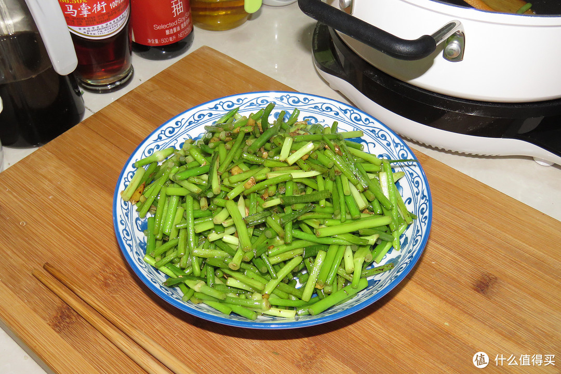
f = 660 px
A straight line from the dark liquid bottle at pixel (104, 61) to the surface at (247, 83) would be 15 cm long.
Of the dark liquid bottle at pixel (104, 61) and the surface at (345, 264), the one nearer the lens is the surface at (345, 264).
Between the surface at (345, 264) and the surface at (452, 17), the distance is 20 cm.
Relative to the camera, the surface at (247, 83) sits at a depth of 69 cm.
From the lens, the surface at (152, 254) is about 51 cm away.
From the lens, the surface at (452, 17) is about 50 cm away.
